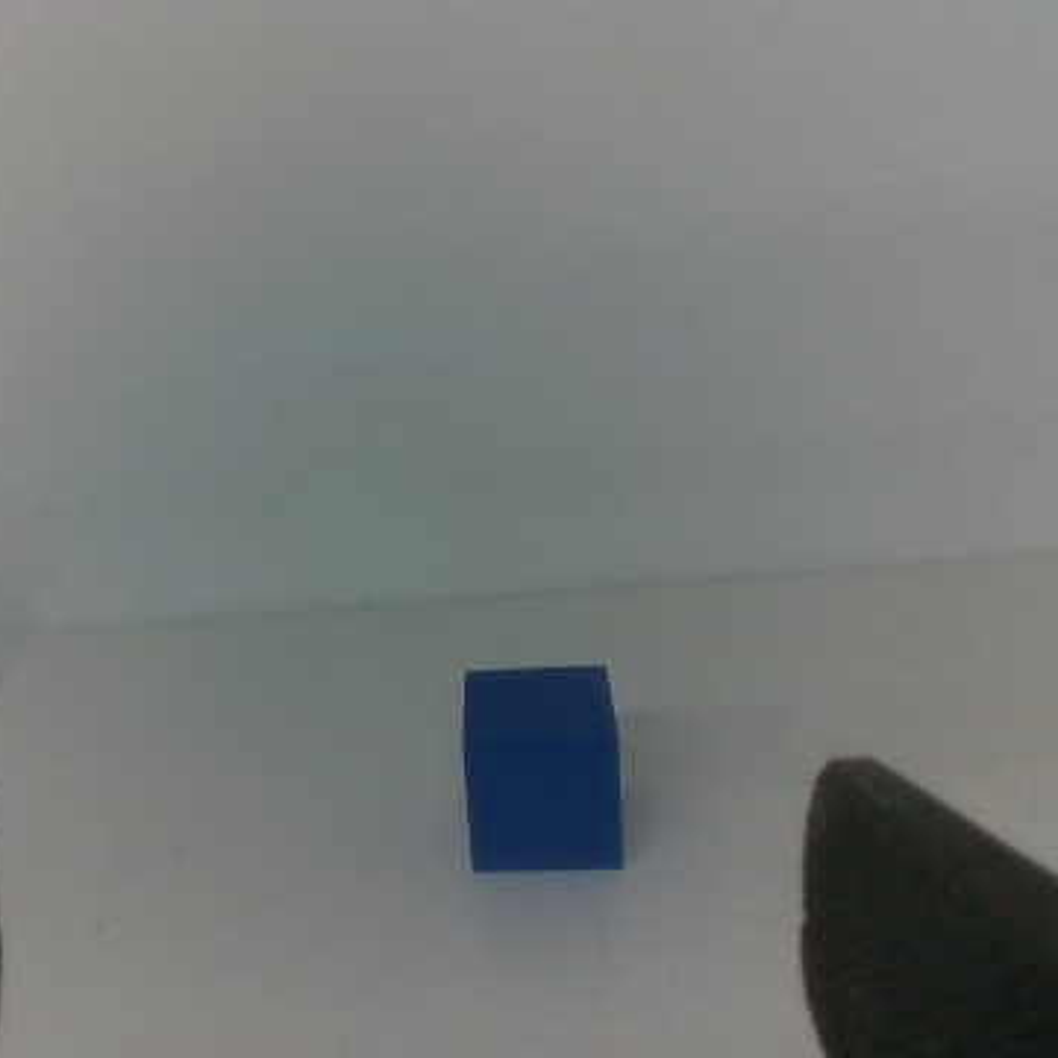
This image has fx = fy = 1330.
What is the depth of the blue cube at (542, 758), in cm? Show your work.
Actual span ~ 6.7 cm
Endpoints: (540, 668), (545, 868)
Span in the image = sqrt((545 - 540)**2 + (868 - 668)**2) = 200 px
Distance from the camera = focal length * actual span / span in the image = 1330 * 6.7 / 200 = 44.6 cm
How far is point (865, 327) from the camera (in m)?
0.588
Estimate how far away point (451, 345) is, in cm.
59.9
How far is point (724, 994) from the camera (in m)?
0.390
